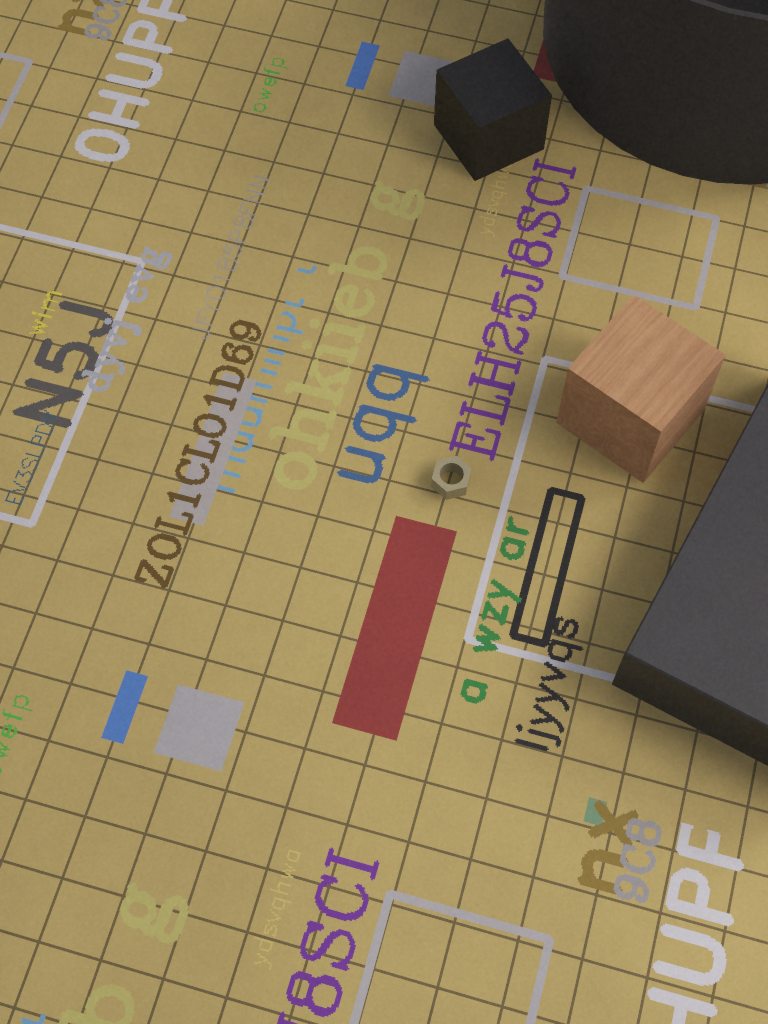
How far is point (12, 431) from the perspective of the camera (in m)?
0.703

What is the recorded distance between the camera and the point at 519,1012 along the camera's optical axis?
1.949 ft

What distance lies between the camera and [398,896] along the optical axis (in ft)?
2.011

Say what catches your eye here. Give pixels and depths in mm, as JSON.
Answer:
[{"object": "block", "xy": [638, 387], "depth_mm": 657}]

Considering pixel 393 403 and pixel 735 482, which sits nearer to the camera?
pixel 735 482

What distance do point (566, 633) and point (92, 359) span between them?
10.00 inches

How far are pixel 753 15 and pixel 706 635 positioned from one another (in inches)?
10.51

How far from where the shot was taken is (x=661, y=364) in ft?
2.173

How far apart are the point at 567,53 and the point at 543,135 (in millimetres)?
42

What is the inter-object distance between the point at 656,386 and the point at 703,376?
0.069 feet

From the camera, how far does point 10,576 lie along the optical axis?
2.204ft

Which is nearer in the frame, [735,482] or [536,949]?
[536,949]

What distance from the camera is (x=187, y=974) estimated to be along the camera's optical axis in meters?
0.600

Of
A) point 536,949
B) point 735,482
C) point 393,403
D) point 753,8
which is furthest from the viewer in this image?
point 753,8

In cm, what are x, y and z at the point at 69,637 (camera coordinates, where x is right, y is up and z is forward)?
(-13.5, -5.4, 66.0)

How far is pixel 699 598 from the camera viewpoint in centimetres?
62.6

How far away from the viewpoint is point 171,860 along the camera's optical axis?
2.030 feet

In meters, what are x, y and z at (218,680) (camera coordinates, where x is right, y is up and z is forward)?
(-0.070, -0.071, 0.652)
